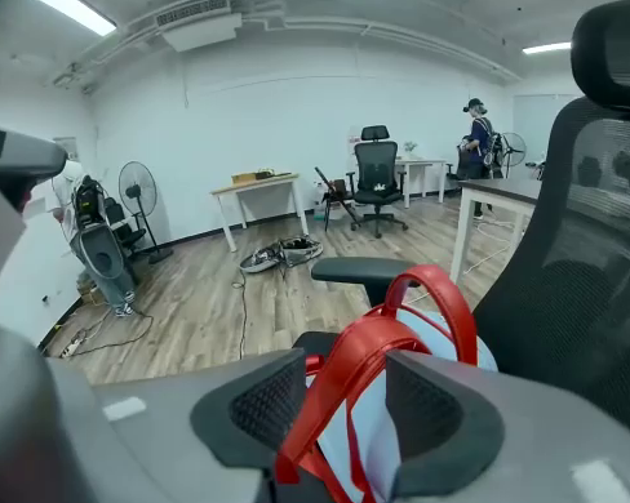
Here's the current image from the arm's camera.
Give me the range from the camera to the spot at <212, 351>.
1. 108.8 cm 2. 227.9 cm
1. 108.8 cm
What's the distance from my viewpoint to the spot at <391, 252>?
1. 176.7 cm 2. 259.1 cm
1. 176.7 cm
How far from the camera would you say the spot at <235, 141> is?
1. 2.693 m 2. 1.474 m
1. 2.693 m
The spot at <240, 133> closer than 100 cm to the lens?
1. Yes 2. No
2. No
